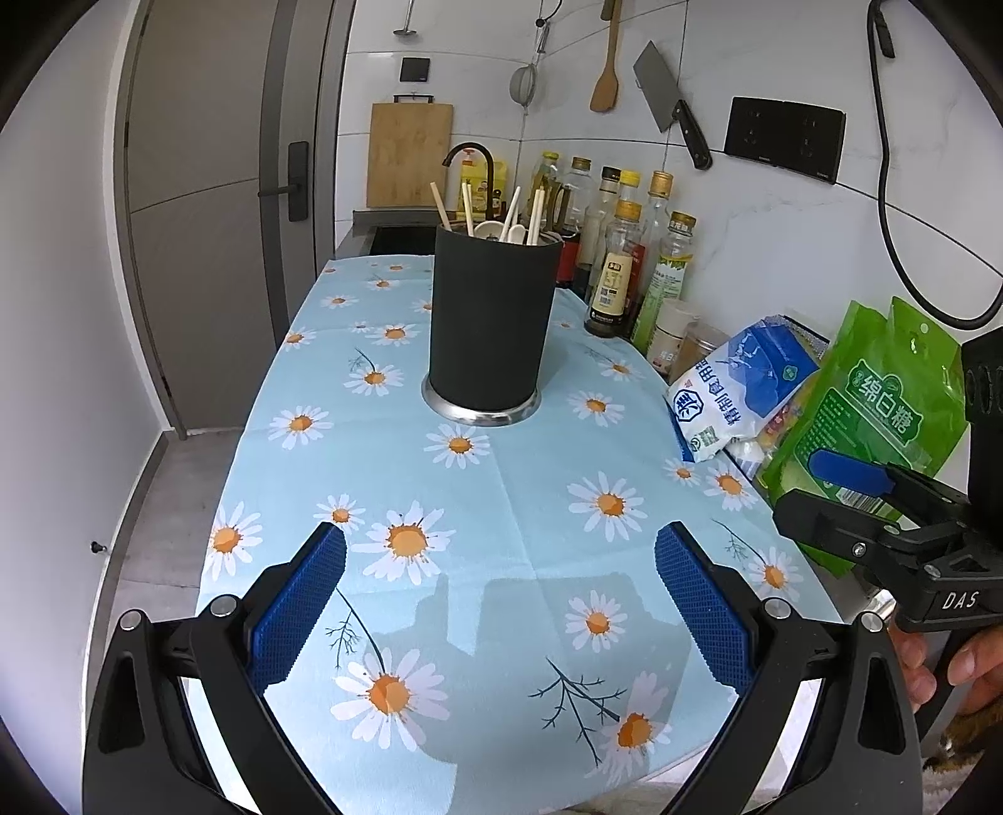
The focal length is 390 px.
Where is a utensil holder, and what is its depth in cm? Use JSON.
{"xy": [493, 293], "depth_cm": 28.4}
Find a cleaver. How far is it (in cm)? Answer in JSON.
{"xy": [666, 106], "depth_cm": 40.9}
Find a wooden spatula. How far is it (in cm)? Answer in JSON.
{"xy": [603, 97], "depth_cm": 55.5}
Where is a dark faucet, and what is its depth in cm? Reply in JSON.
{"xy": [489, 160], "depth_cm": 94.0}
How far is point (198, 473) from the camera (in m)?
1.253
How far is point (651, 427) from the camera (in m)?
0.379
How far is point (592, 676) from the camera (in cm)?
18.2
